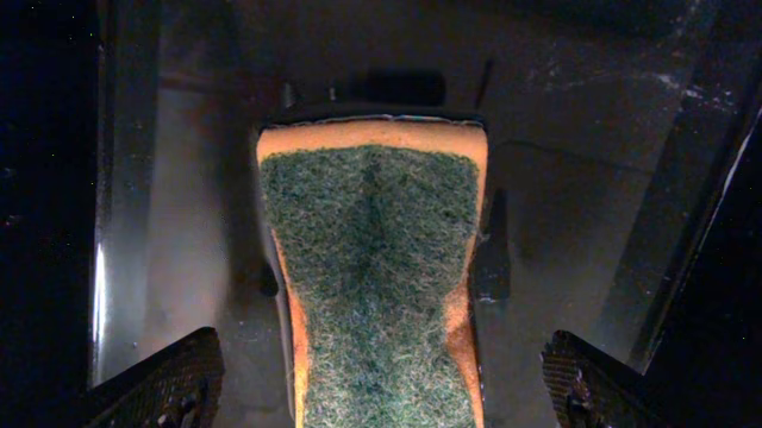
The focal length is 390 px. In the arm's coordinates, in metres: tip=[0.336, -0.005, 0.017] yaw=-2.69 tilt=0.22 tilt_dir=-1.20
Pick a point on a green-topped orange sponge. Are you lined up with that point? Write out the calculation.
Green-topped orange sponge: at (372, 274)
Spot straight below the gripper: (380, 351)
Error right in the picture: about -0.002 m
Error up in the picture: about 0.020 m
Picture right, in the arm's axes = (cos(yaw), sin(yaw)) = (cos(-2.69), sin(-2.69)) = (-0.900, -0.436)
Picture up, in the arm's axes = (-sin(yaw), cos(yaw)) = (0.436, -0.900)
Move = error right * picture right + error up * picture up = -0.002 * (-0.900, -0.436) + 0.020 * (0.436, -0.900) = (0.011, -0.017) m
New position = tip + move = (0.336, -0.005) + (0.011, -0.017) = (0.347, -0.022) m
Length of the move = sqrt(0.011^2 + (-0.017)^2) = 0.02025 m
Lined up (within 0.02 m)? 0.02025 >= 0.02, so no
